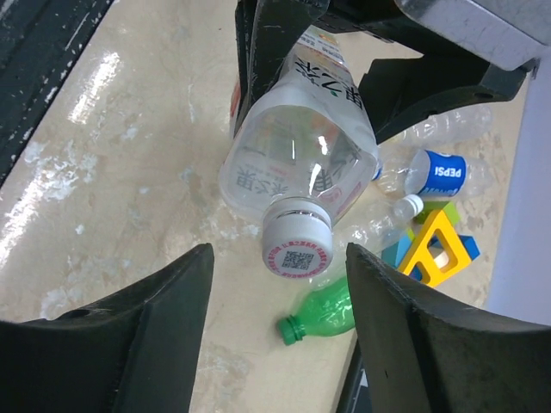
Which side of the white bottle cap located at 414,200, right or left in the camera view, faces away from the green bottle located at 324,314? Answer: right
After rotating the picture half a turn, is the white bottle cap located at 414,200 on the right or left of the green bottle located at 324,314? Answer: left
